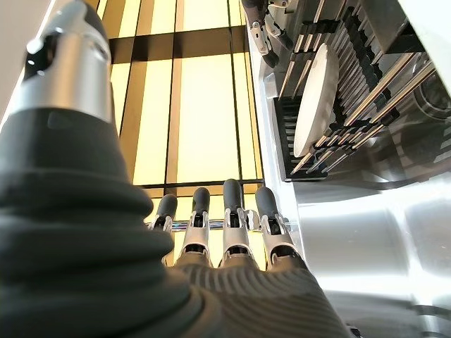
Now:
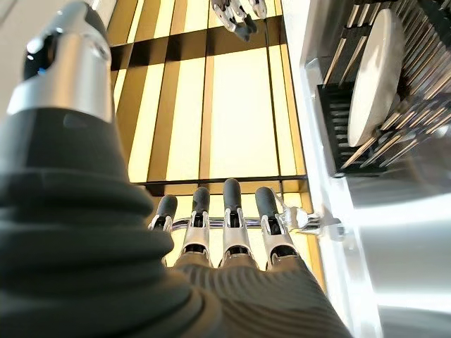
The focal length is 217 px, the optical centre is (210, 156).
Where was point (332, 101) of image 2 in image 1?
[286, 112]
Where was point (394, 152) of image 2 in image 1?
[332, 161]
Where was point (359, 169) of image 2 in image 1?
[305, 174]
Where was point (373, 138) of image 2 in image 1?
[310, 153]
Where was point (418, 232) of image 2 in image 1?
[348, 228]
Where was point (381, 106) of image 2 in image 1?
[317, 127]
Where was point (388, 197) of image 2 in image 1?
[325, 199]
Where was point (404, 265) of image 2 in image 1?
[337, 256]
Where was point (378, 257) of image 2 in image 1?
[317, 250]
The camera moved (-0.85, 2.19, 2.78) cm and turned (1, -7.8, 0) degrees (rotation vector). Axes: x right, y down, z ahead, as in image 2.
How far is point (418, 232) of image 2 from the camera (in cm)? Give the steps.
Same point in image 1: (348, 228)
Lens distortion: small
Corrected for the turn = (348, 228) rotated by (-1, 7.8, 0) degrees = (395, 240)
Parallax in x = 395 - 418 = -23 px
Pixels from centre = 395 - 210 = 185 px
Depth = (focal length * move right - pixels from centre * move ahead) / parallax = (217 * (-0.85) - 185 * 2.78) / (-23) = (-184.45 - 514.3) / (-23) = -698.75 / (-23) = 30.4 cm
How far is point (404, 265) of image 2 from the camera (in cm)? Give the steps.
Same point in image 1: (337, 256)
Lens distortion: small
Corrected for the turn = (337, 256) rotated by (-1, 7.8, 0) degrees = (382, 271)
Parallax in x = 382 - 404 = -22 px
Pixels from centre = 382 - 210 = 172 px
Depth = (focal length * move right - pixels from centre * move ahead) / parallax = (217 * (-0.85) - 172 * 2.78) / (-22) = (-184.45 - 478.16) / (-22) = -662.61 / (-22) = 30.1 cm
